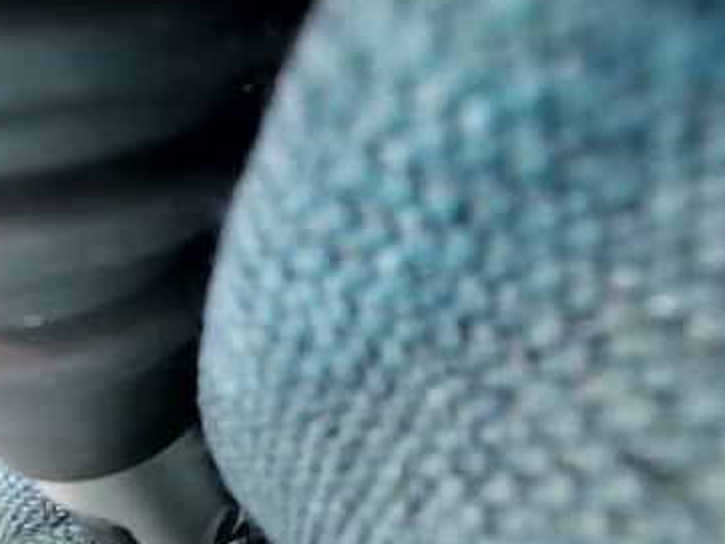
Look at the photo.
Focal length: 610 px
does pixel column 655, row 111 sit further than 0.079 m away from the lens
nope

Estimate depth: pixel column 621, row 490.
0.048 m

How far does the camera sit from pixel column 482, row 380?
0.052 m

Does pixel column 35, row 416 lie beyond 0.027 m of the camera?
yep

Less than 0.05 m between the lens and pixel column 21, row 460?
nope

